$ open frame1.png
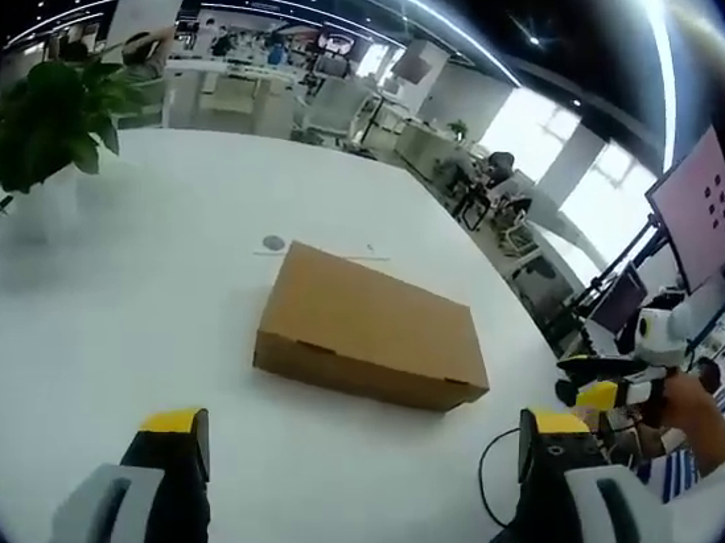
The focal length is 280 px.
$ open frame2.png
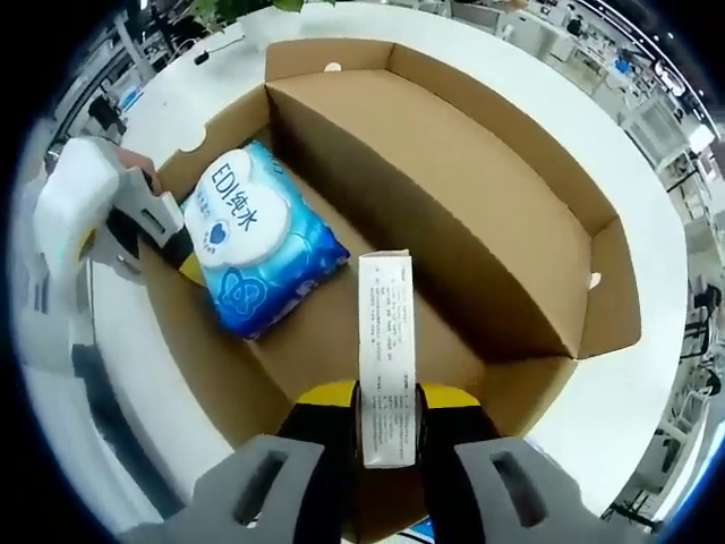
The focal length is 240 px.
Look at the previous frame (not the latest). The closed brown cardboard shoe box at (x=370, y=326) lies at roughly 317 mm from the camera.
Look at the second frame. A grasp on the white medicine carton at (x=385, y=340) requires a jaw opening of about 28 mm.
